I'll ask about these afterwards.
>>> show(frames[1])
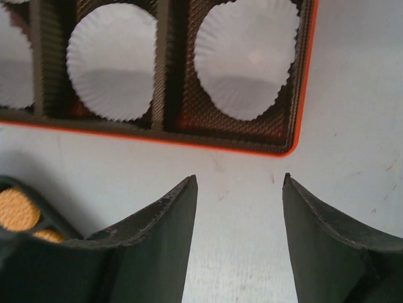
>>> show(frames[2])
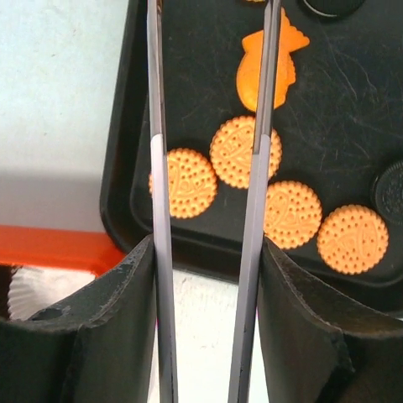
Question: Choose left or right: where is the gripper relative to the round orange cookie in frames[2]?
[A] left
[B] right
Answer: A

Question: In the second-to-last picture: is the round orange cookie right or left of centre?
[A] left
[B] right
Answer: A

